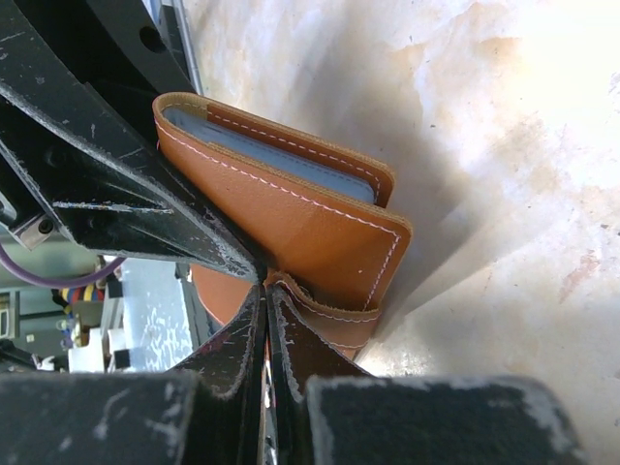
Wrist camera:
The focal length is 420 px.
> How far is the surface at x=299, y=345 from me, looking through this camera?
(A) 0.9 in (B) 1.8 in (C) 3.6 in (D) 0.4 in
C
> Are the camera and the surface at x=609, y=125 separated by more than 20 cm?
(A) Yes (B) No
B
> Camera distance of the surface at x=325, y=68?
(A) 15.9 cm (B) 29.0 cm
A
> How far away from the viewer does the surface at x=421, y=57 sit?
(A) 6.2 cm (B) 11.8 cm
B
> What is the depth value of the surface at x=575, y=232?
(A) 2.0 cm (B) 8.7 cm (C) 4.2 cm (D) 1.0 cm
B
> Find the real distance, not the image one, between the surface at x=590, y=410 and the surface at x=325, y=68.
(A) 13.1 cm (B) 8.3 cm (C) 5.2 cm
A
